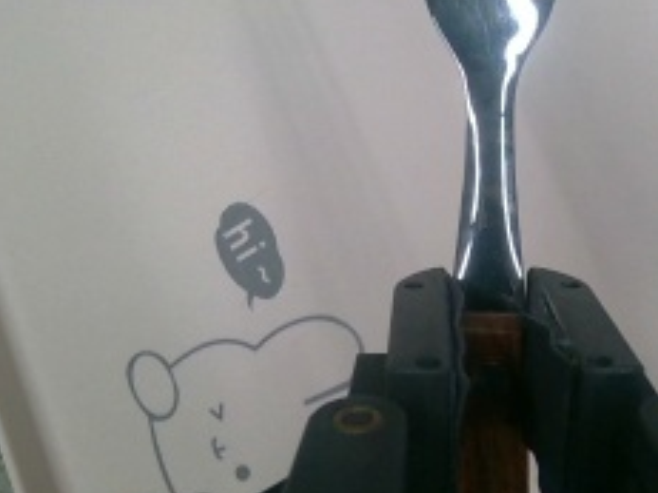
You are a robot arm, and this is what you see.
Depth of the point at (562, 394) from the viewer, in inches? 2.8
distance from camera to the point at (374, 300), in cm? 19.4
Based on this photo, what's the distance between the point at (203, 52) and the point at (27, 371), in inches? 4.6
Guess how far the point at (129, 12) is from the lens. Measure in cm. 22.6
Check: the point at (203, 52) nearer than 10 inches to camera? yes
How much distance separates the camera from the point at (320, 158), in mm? 206
